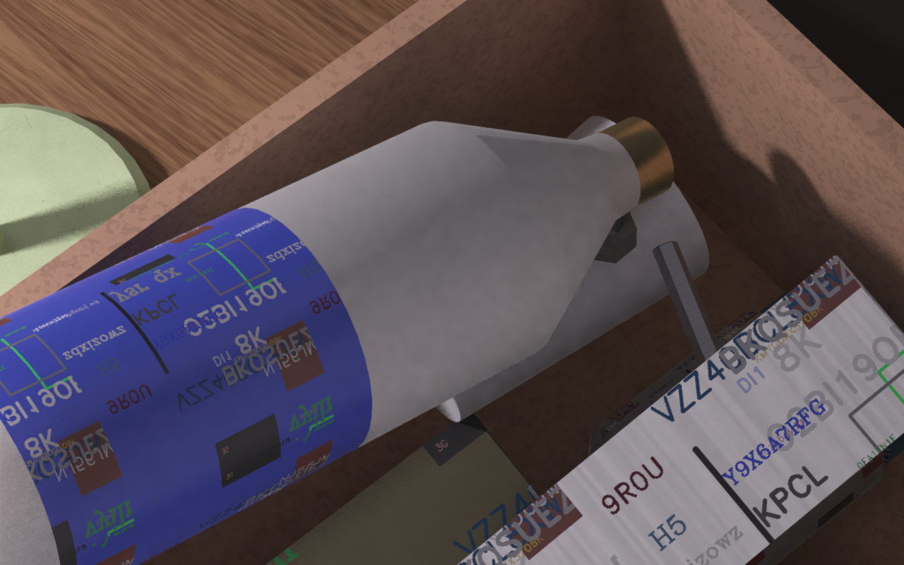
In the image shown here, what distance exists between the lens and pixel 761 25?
84.9cm

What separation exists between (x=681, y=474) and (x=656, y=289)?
0.766 feet

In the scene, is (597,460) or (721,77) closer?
(597,460)

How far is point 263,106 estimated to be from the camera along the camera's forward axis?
105.4cm

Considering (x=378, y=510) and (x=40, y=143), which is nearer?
(x=378, y=510)

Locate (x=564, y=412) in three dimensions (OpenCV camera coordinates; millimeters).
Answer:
(45, 52, 971)

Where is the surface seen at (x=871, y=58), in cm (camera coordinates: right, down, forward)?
(21.7, -11.6, 126.5)

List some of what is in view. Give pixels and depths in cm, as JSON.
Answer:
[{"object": "bottle", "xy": [296, 331], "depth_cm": 75.4}]

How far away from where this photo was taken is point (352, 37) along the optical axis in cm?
106.6

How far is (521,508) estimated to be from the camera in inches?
35.53

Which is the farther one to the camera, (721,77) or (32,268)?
(32,268)

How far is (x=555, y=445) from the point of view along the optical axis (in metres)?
0.96

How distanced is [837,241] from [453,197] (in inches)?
7.22

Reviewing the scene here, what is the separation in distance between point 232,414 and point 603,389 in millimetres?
265

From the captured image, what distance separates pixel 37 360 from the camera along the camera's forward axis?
0.72 metres

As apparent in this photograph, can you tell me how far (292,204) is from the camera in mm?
784

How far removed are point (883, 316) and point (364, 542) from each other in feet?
0.91

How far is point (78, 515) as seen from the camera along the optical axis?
0.72m
